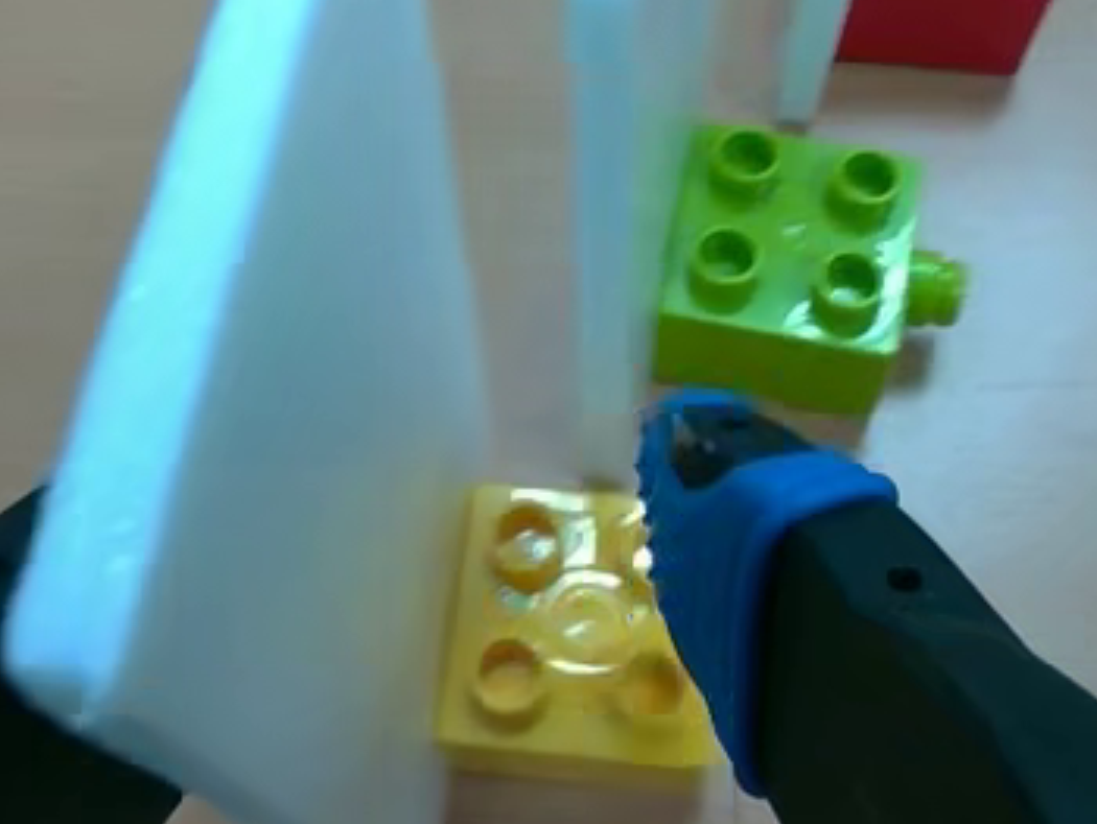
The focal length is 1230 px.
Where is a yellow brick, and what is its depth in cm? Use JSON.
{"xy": [565, 681], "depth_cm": 15.3}
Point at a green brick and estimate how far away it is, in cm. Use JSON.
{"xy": [788, 286], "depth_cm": 16.7}
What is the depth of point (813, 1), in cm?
17.6
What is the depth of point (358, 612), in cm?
11.4
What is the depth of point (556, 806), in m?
0.164
